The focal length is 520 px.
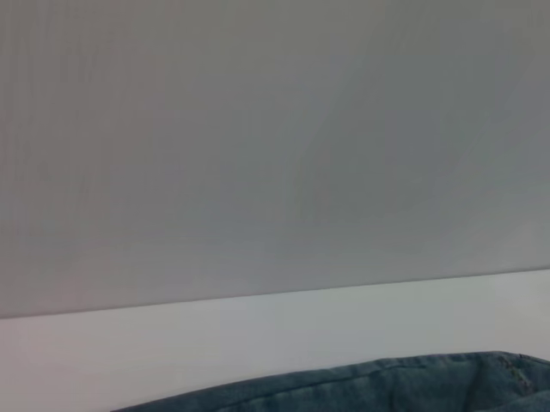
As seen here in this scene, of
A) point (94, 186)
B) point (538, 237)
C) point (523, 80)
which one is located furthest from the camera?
point (538, 237)

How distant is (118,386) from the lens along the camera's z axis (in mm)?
287

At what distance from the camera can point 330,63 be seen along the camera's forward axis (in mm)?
288

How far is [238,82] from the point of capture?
27.1 cm

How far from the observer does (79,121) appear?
0.811 ft

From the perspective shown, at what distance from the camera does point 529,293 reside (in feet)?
1.804

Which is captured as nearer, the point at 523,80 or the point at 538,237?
the point at 523,80

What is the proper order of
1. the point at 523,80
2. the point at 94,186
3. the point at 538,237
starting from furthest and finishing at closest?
the point at 538,237 > the point at 523,80 > the point at 94,186

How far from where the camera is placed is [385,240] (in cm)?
42.5

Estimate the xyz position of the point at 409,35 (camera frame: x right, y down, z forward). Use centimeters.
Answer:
(8.0, -9.9, 30.0)

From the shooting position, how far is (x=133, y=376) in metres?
0.296

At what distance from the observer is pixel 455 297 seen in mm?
491

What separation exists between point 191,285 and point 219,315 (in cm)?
2.9

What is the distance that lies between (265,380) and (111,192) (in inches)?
5.64

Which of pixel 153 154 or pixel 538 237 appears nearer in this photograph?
pixel 153 154

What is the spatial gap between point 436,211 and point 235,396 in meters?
0.229

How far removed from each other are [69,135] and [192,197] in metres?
0.081

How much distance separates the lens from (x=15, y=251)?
0.911 ft

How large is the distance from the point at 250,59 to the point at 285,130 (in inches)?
2.10

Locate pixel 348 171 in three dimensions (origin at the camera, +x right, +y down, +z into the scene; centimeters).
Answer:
(5.3, -2.5, 35.0)

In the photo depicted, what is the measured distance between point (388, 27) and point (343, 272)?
206mm

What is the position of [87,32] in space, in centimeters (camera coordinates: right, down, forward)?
(-7.7, -7.5, 22.3)
